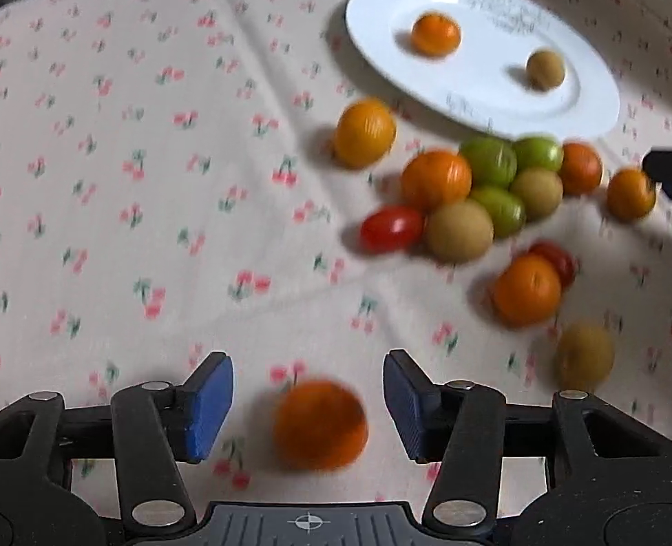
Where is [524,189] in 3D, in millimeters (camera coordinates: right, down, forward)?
(93, -40, 238)

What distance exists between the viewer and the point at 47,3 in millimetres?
311

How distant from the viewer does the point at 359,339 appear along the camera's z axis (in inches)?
8.16

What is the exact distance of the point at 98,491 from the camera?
160 mm

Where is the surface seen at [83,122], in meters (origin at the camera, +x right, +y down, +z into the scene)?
(-0.140, -0.082, 0.252)

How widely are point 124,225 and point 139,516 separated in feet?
0.601

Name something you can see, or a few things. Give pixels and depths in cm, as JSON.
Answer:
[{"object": "orange", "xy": [320, 425], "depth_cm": 16.2}]

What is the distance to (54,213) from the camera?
0.219 metres

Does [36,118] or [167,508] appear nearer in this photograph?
[167,508]

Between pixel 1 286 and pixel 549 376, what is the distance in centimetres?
24.4

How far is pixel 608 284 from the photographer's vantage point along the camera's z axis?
0.781ft

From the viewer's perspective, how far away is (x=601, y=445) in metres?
0.083

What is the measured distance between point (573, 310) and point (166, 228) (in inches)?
7.64

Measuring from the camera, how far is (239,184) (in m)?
0.242

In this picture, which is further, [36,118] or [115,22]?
[115,22]

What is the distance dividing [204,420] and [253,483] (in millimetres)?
76

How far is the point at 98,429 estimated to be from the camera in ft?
0.291

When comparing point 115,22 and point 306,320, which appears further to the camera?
point 115,22
